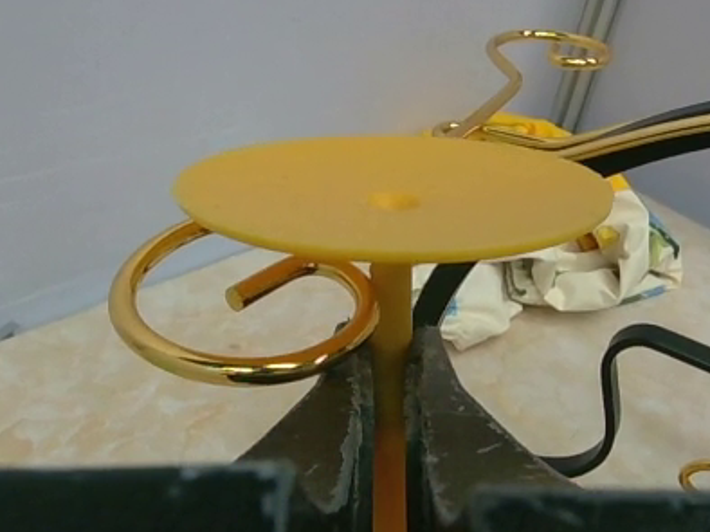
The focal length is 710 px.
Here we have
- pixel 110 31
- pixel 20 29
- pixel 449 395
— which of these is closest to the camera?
pixel 449 395

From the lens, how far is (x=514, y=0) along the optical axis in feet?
2.22

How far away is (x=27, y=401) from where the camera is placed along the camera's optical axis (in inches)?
15.97

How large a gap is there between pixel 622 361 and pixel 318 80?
316mm

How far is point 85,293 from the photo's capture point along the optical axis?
0.49 metres

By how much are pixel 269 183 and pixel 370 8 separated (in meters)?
0.47

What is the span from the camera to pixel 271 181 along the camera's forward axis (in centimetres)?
12.6

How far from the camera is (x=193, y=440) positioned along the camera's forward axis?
400 millimetres

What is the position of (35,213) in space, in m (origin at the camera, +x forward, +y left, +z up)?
(0.452, 0.201, 0.033)

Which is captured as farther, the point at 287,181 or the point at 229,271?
the point at 229,271

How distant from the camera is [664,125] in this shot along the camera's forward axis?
0.542 feet

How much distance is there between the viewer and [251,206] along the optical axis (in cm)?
11.2

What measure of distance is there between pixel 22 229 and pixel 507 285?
334 millimetres

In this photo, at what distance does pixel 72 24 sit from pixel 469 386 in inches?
12.87

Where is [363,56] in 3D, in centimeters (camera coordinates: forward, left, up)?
(57.6, -0.7, 17.2)

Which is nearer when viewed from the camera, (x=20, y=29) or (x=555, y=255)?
(x=20, y=29)

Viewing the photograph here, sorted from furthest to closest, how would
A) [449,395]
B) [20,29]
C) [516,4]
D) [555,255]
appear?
1. [516,4]
2. [555,255]
3. [20,29]
4. [449,395]

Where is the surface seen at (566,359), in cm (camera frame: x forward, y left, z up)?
(49.9, -15.2, -6.7)

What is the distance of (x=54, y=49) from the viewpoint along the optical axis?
1.333 ft

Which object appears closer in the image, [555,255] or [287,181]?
[287,181]

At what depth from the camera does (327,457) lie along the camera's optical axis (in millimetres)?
82

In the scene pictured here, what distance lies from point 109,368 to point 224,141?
186mm

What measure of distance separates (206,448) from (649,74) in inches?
24.65
